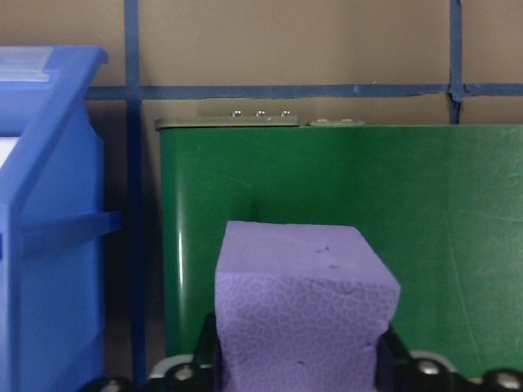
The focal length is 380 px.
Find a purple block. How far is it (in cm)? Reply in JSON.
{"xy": [307, 297], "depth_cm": 13.0}
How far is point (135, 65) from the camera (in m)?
0.28
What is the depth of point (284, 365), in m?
0.14
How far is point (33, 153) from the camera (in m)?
0.17
